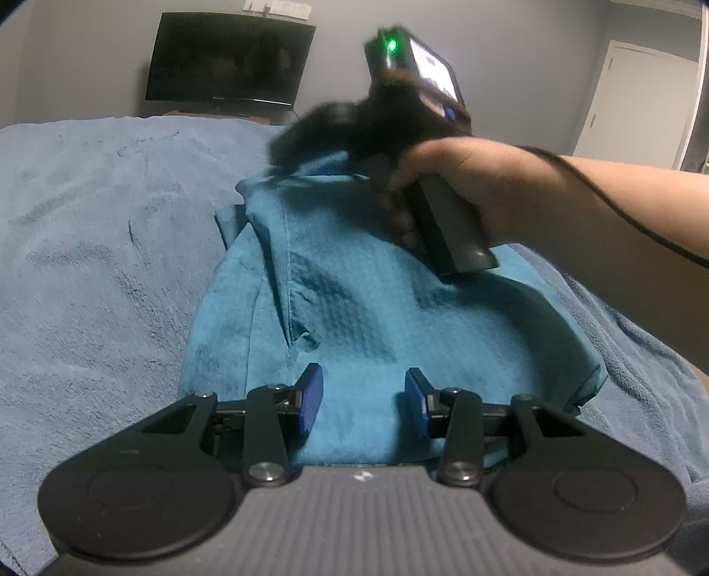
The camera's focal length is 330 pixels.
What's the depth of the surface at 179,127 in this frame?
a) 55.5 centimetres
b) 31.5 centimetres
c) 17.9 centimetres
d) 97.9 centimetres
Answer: a)
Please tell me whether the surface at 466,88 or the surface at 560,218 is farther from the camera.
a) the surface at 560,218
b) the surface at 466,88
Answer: b)
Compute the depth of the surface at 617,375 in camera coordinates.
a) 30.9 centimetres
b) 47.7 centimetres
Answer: a)
